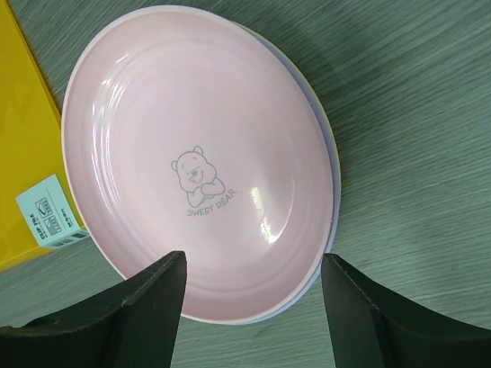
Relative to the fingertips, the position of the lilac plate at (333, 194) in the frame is higher.
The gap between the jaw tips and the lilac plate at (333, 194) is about 6.2 cm.
